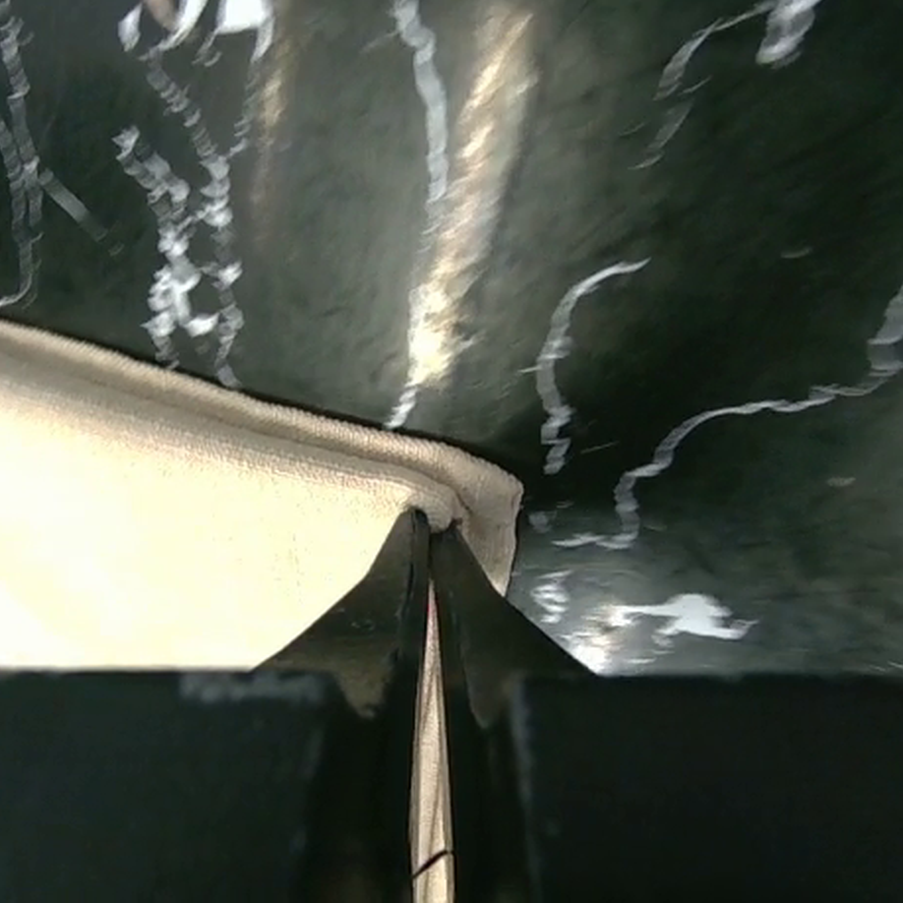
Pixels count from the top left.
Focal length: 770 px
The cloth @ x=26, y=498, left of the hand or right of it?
Left.
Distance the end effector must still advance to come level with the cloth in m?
0.04 m.
